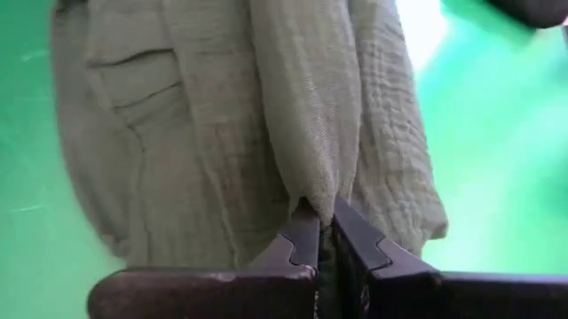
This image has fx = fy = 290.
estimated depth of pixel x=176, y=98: 16 cm
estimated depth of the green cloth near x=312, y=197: 10 cm
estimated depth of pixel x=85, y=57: 16 cm
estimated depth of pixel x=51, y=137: 15 cm
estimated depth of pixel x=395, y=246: 7 cm
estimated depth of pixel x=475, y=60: 33 cm
